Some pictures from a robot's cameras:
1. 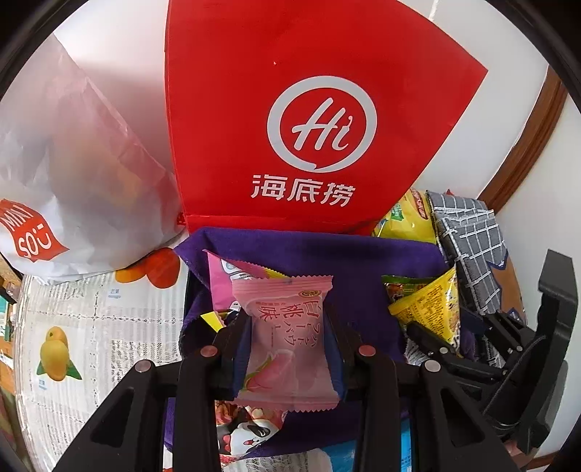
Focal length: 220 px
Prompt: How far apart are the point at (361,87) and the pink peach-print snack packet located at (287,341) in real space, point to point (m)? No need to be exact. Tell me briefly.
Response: I'd say 0.16 m.

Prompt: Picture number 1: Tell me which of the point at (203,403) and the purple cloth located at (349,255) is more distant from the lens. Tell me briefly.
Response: The more distant is the purple cloth located at (349,255).

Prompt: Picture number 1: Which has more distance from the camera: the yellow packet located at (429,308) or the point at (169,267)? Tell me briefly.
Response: Looks like the point at (169,267).

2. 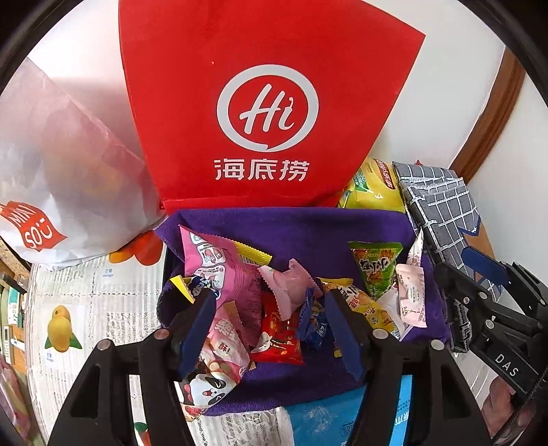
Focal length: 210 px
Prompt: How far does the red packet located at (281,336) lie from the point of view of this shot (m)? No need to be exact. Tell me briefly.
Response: Approximately 0.17 m.

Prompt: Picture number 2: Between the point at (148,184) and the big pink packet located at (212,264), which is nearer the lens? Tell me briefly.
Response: Pretty sure it's the big pink packet located at (212,264).

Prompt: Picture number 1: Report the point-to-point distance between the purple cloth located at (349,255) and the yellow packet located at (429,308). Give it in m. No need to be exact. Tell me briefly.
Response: Roughly 0.12 m.

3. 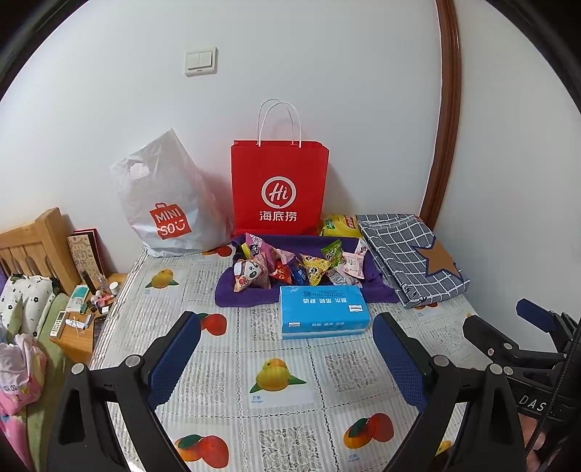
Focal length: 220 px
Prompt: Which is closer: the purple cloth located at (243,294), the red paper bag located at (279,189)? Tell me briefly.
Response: The purple cloth is nearer the lens.

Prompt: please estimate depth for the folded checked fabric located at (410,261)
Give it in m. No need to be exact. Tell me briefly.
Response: Looks like 0.55 m.

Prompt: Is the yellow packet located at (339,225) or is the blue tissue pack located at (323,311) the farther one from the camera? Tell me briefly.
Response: It would be the yellow packet.

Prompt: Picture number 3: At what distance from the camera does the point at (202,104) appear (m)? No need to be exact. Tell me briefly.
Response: About 0.48 m.

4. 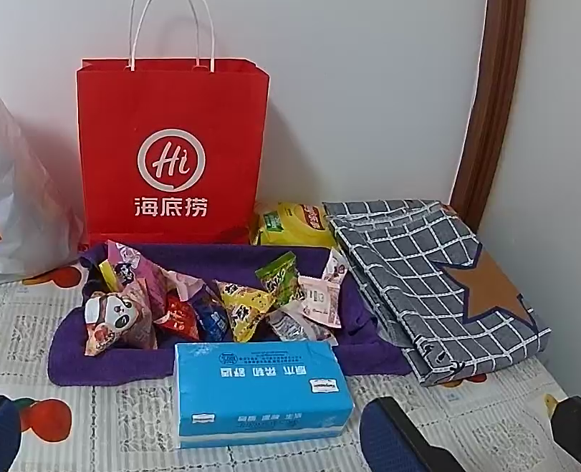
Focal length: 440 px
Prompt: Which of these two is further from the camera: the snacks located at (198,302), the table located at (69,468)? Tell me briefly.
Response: The snacks are deeper.

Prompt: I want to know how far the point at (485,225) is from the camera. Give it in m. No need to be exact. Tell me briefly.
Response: Its depth is about 0.84 m.

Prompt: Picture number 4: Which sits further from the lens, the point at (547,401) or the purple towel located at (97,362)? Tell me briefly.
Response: The point at (547,401), I'd say.

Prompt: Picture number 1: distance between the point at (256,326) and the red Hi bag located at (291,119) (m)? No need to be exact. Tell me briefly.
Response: 0.13 m or so.

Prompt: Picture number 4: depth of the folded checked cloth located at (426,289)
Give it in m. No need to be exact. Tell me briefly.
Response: That's 0.62 m.

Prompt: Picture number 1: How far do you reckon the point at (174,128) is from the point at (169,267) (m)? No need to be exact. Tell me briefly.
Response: About 0.15 m, straight-line.

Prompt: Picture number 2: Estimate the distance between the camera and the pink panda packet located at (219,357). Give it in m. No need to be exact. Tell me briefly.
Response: That's 0.13 m.

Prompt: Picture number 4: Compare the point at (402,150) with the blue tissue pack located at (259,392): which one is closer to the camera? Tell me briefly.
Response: That would be the blue tissue pack located at (259,392).

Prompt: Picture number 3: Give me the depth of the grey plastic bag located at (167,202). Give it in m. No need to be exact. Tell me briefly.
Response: Its depth is about 0.45 m.

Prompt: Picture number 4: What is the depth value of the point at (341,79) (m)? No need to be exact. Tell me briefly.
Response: Estimated at 0.68 m.

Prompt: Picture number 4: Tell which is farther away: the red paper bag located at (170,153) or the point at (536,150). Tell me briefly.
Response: My answer is the point at (536,150).

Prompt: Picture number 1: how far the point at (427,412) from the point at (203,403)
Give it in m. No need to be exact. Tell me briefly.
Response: I'd say 0.07 m.

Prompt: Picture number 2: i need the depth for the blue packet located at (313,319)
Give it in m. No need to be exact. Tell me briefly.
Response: Its depth is about 0.18 m.

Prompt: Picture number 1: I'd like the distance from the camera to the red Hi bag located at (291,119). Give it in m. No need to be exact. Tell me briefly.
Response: I'd estimate 0.14 m.

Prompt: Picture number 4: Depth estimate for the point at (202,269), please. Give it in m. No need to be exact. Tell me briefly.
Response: The depth is 0.59 m.

